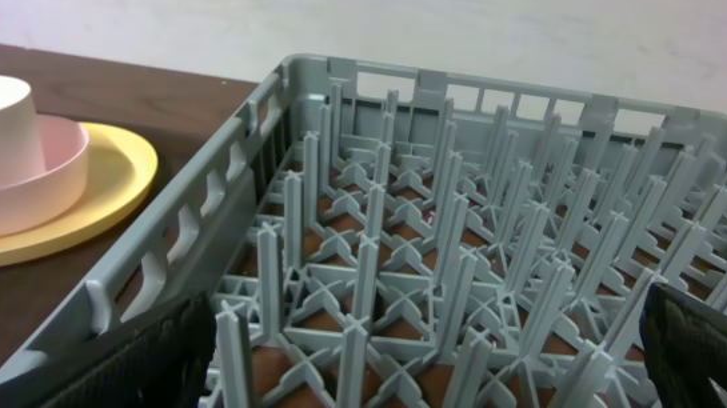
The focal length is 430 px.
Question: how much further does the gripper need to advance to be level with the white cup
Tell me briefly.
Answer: The white cup: 19.5 cm.

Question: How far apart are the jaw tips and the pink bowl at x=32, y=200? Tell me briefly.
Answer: Distance is 33.2 cm.

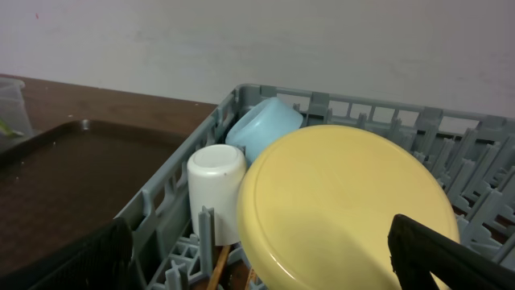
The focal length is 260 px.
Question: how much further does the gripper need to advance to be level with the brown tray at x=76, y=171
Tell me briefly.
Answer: The brown tray: 25.8 cm.

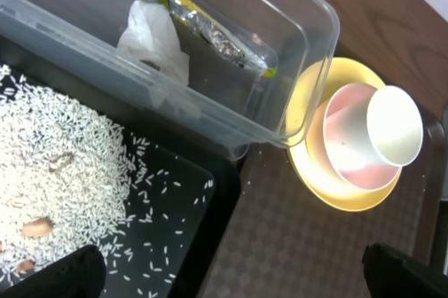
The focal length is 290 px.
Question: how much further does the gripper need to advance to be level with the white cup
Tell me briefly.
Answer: The white cup: 18.5 cm.

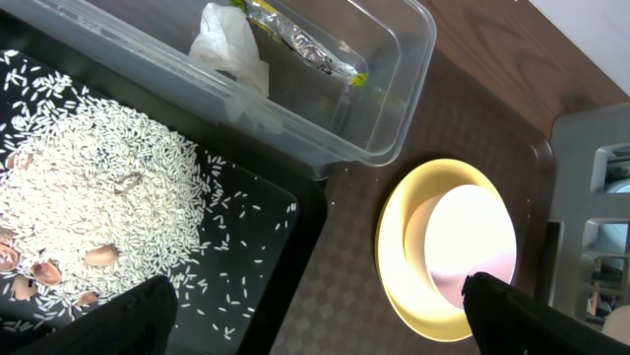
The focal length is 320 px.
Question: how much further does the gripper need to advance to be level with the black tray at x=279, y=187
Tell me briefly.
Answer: The black tray: 18.1 cm.

